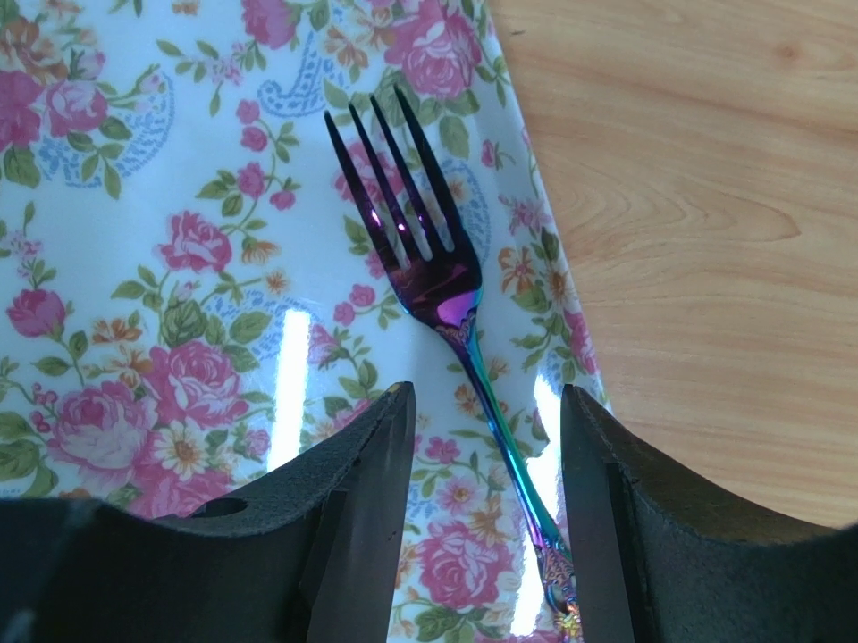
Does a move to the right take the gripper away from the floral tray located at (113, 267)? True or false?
True.
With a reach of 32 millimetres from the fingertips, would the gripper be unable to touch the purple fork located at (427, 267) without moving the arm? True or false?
True.
